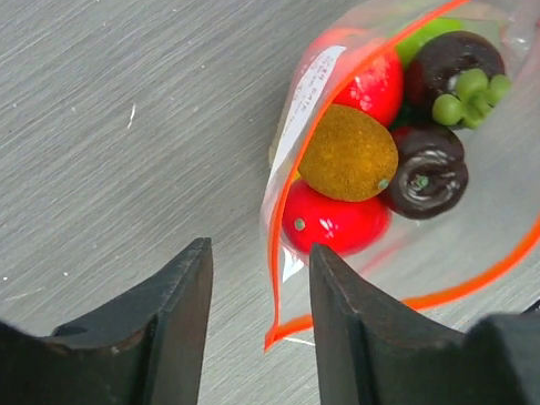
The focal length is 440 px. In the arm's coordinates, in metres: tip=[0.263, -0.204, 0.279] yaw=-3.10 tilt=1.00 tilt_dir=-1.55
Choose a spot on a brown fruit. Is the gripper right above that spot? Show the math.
Brown fruit: pixel (349, 161)
Going straight down, the gripper lands at: (250, 251)
Gap right in the picture ≈ 0.054 m
Gap up in the picture ≈ 0.051 m
Picture right, in the arm's axes = (cos(yaw), sin(yaw)) = (cos(-3.10), sin(-3.10)) = (-0.999, -0.042)
Picture up, in the arm's axes = (-sin(yaw), cos(yaw)) = (0.042, -0.999)
Move = gap right × picture right + gap up × picture up = 0.054 × (-0.999, -0.042) + 0.051 × (0.042, -0.999) = (-0.052, -0.053) m
New position = tip + move = (0.263, -0.204) + (-0.052, -0.053) = (0.211, -0.257) m
Length of the move = √((-0.052)² + (-0.053)²) = 0.074 m
Lined up (within 0.02 m)? 0.074 ≥ 0.02, so no
